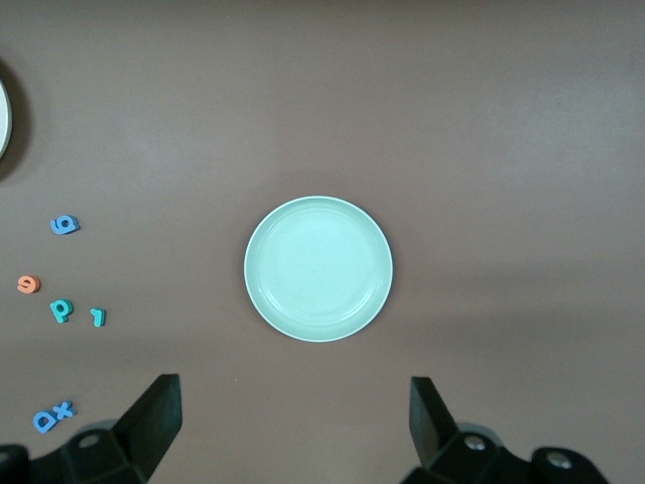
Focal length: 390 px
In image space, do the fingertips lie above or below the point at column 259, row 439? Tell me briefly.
In the image, the fingertips are above the point at column 259, row 439.
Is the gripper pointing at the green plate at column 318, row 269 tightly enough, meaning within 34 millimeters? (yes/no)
yes
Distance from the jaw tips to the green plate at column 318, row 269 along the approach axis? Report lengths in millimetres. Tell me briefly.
About 378 millimeters along the axis.
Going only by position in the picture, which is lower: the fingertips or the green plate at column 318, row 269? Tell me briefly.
The fingertips are lower in the picture.
